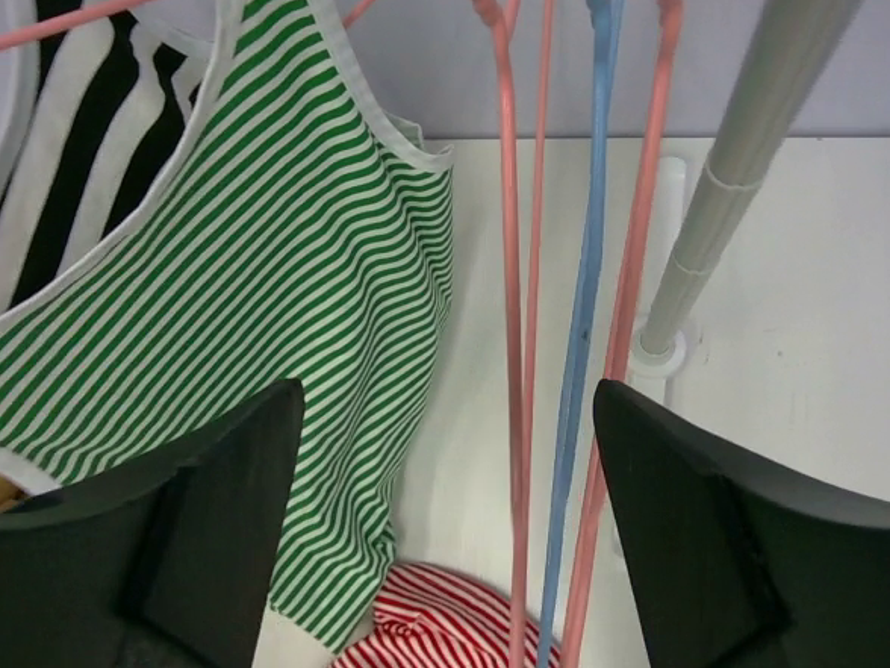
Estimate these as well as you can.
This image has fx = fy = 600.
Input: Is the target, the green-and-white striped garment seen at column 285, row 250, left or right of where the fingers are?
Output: left
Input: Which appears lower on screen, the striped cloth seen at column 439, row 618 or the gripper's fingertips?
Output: the striped cloth seen at column 439, row 618
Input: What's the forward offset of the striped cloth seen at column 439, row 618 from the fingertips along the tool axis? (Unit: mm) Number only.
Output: 37
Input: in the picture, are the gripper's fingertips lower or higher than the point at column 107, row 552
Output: higher
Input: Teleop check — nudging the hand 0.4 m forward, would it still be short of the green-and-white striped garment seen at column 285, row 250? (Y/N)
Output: N
